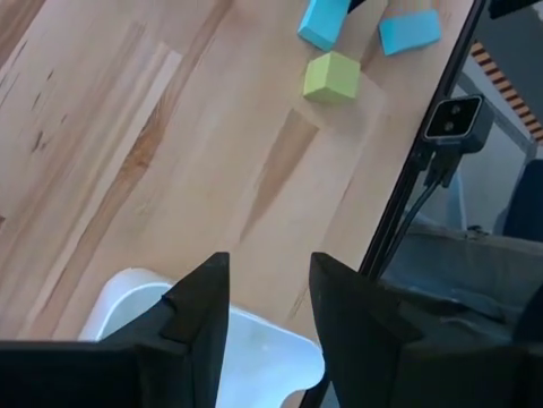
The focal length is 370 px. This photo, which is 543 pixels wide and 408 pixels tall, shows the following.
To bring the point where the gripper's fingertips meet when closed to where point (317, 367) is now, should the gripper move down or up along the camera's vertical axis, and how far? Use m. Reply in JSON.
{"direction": "down", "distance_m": 0.084}

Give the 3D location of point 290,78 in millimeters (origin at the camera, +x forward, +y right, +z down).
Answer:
(303, 15, -103)

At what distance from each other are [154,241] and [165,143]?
7.1cm

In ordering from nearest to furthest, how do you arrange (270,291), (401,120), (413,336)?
1. (413,336)
2. (270,291)
3. (401,120)

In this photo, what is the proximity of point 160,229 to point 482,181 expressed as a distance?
1915mm

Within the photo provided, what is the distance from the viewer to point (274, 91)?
11.68 inches

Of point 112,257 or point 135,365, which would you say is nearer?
point 135,365

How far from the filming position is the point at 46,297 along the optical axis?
22.3 cm

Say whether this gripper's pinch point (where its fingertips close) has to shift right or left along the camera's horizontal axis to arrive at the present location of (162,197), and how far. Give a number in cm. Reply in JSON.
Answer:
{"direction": "left", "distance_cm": 7.9}

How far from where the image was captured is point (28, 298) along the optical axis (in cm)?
21.8

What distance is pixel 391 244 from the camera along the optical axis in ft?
1.20

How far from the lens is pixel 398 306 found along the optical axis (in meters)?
0.07

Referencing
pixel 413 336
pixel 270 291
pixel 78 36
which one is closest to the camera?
pixel 413 336

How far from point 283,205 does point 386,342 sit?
24.1 cm

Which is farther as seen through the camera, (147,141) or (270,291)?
(270,291)

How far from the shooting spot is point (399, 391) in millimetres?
63

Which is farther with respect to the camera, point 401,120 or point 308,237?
point 401,120

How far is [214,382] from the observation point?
0.08 meters

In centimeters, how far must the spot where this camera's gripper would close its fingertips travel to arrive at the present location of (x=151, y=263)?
17.0

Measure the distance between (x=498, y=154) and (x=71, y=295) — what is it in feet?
6.84

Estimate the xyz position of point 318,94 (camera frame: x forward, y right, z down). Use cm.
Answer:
(30.3, 3.8, -8.9)

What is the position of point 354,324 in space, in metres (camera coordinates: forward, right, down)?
(0.078, 0.017, 0.025)

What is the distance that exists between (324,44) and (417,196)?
0.568 ft

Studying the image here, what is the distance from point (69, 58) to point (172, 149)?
0.09m

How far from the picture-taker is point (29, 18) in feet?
0.69

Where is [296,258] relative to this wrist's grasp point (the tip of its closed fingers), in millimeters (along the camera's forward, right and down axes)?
(205, 20, 27)

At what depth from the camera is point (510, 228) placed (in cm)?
112.0
